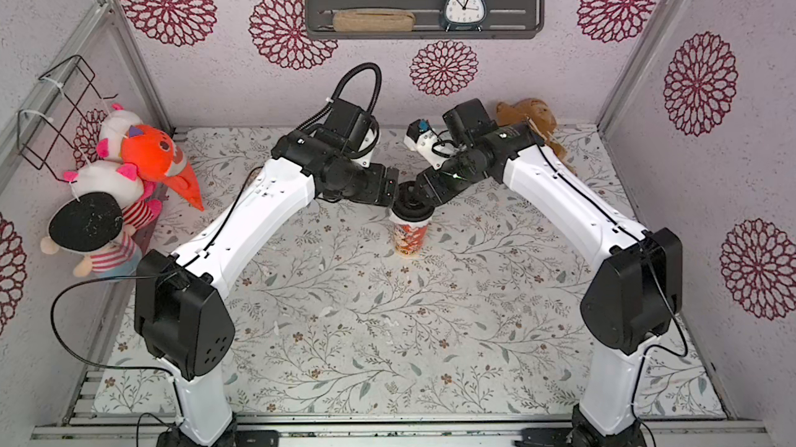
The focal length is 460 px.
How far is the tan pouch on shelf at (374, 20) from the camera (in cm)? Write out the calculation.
True size: about 16.7 cm
Endpoints: (331, 20), (416, 20)
Apparent size = 416 - 331 = 85 px
Distance = focal length * true size / apparent size = 460 * 16.7 / 85 = 90.4 cm
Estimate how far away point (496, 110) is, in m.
1.150
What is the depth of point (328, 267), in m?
0.984
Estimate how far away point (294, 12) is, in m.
1.023
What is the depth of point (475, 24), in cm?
92.0
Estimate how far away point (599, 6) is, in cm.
101.9
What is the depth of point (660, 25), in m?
1.014
